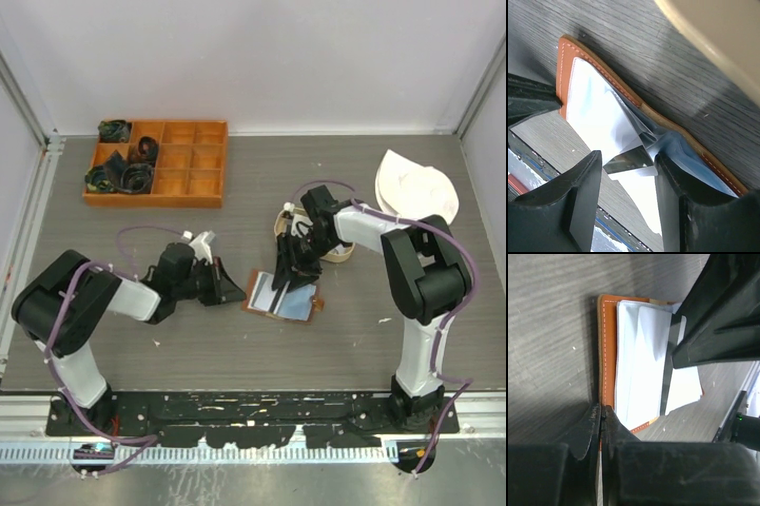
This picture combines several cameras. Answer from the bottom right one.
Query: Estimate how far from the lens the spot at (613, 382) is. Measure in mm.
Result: 152
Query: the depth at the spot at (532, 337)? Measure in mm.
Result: 107
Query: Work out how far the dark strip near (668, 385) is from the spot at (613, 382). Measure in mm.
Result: 64
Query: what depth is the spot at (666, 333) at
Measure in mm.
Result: 185
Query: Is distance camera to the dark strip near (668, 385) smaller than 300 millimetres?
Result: yes
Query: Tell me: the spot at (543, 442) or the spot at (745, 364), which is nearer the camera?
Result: spot at (543, 442)
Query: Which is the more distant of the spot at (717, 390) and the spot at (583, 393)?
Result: spot at (717, 390)
